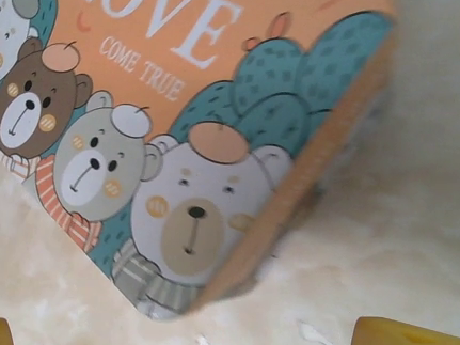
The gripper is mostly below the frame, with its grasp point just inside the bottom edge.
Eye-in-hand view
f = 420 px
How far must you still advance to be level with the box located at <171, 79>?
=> About 3.3 inches along the axis.
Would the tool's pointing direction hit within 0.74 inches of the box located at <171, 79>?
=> No.
